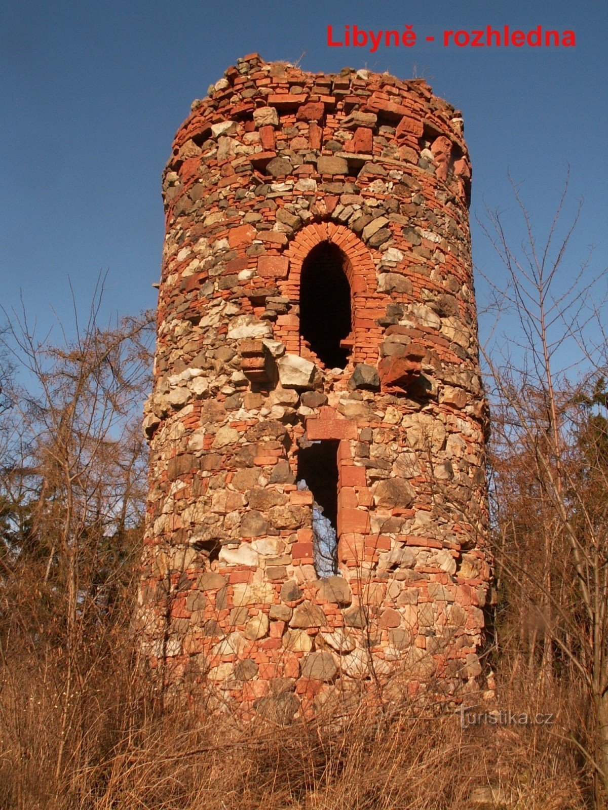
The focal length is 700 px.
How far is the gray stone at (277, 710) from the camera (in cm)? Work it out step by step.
Edge pixels: (254, 706), (300, 706)
True size ≈ 34.7 cm
Size in pixels = 300 - 254 = 46 px
Distance = focal length · true size / size in pixels = 700 · 34.7 / 46 = 528.0 cm
